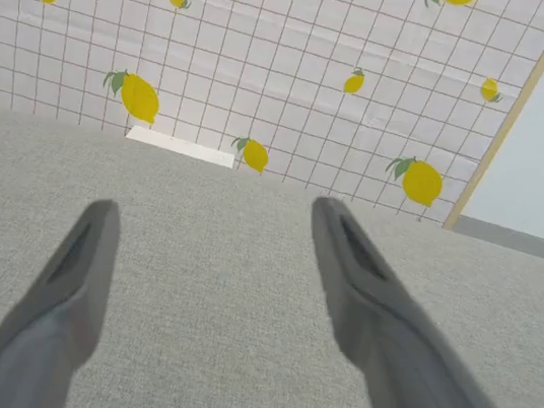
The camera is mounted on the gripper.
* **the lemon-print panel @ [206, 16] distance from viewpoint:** 877 mm.
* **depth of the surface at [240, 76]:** 935 mm.
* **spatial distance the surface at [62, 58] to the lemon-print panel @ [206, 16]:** 299 mm.
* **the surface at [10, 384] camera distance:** 63 mm.
